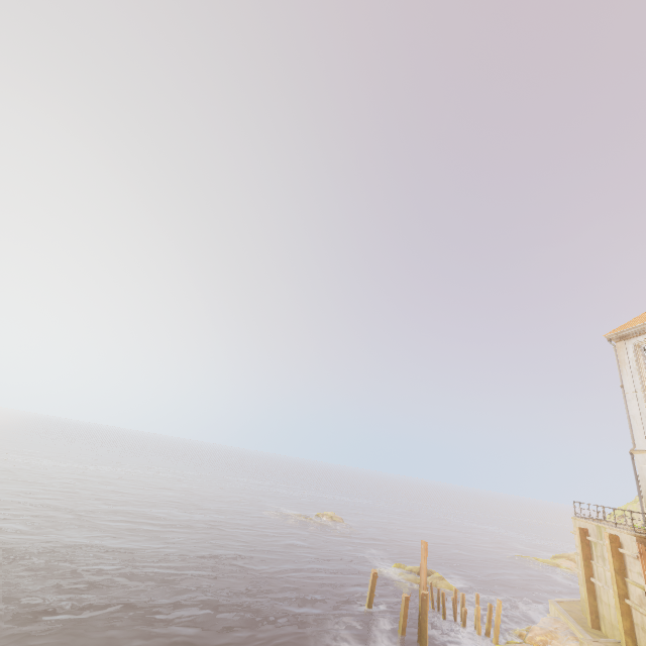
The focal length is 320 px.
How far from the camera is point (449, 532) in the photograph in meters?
68.4

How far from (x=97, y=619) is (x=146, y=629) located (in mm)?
2791

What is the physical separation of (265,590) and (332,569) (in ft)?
32.8

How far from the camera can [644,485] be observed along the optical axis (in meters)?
20.6

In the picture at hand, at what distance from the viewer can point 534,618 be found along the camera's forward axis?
93.8 feet

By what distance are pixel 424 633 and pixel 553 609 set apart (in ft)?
34.8

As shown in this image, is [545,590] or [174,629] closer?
[174,629]

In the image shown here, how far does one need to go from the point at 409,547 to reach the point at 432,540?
1161cm

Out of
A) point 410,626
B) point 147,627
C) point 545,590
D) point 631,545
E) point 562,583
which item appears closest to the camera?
point 631,545

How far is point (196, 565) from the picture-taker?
27234 mm

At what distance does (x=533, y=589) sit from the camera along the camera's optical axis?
37094mm

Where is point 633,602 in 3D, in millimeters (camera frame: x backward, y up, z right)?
(-15812, -13663, 15195)

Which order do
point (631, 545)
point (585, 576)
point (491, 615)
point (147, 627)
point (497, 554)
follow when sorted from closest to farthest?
point (631, 545)
point (147, 627)
point (585, 576)
point (491, 615)
point (497, 554)

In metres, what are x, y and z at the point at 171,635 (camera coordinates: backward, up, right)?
(-17.25, -16.68, -8.11)

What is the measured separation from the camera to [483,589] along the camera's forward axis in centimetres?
3400

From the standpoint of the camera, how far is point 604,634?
1823 cm

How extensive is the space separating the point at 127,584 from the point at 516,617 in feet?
104

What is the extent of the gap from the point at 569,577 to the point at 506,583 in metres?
14.8

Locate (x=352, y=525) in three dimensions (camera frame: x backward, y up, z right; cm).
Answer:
(-5750, -3603, 530)

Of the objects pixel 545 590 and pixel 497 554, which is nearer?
pixel 545 590

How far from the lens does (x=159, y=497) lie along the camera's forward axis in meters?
53.1

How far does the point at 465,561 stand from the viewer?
4503 cm
